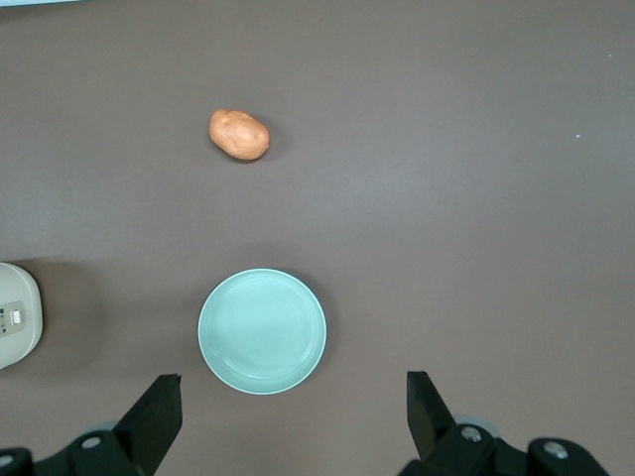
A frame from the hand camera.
What does the mint-green plate near (262,330) measure across?
Options: 0.201 meters | 0.286 meters
Answer: 0.201 meters
For a 0.2 meters opening, is the orange-brown potato near (240,134) narrow enough?
Options: Yes | No
Answer: Yes
Quick check: how far is the mint-green plate near (262,330) from the cooker near (15,314)?
Options: 0.626 meters | 1.121 meters | 0.350 meters | 0.195 meters
Answer: 0.350 meters
